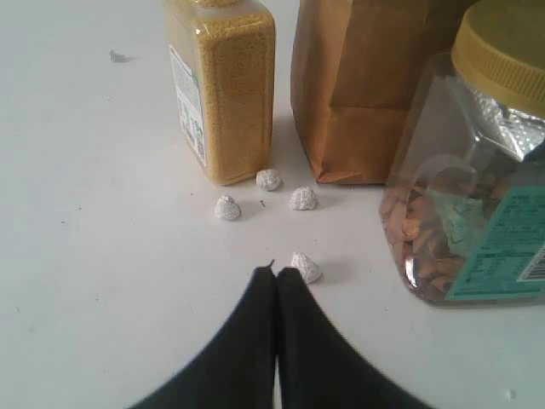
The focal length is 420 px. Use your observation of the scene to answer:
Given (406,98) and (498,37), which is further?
(406,98)

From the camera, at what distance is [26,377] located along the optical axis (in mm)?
216

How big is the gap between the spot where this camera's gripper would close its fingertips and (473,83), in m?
0.132

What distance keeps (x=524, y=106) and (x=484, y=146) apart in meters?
0.026

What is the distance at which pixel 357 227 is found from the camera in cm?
30.3

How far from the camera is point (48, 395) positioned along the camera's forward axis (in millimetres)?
210

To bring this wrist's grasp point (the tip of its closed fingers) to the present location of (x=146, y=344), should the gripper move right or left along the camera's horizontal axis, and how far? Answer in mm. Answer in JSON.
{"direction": "left", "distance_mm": 71}

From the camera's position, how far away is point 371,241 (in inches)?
11.57

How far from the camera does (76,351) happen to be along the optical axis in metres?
0.228

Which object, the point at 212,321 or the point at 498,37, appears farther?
the point at 212,321

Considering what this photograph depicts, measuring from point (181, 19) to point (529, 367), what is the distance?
0.938 feet

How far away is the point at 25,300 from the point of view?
0.248 meters

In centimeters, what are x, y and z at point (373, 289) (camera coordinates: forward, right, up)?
(26.5, 6.4, -6.5)

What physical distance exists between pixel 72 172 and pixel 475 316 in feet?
0.997

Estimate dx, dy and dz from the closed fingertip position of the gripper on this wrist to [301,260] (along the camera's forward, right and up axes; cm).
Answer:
(15.0, 1.7, -1.6)

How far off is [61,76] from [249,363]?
45.1 cm

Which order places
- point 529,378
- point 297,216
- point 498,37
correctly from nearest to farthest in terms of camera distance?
1. point 498,37
2. point 529,378
3. point 297,216

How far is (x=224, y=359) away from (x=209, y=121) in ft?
0.752

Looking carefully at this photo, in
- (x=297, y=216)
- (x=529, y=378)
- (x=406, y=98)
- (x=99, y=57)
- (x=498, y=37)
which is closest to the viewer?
(x=498, y=37)

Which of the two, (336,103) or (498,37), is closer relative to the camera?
(498,37)

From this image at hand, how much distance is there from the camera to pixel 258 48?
26.4 cm

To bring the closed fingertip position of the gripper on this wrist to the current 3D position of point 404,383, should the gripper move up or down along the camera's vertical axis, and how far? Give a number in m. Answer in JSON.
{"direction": "down", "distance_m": 0.072}

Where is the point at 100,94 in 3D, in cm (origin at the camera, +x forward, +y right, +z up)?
(42.0, -17.0, 9.1)

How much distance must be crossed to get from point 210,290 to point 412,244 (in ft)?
0.409

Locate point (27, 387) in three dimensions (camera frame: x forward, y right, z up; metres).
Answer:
(0.212, -0.122, -0.101)

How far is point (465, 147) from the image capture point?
0.198 metres

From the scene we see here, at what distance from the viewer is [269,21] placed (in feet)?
0.857
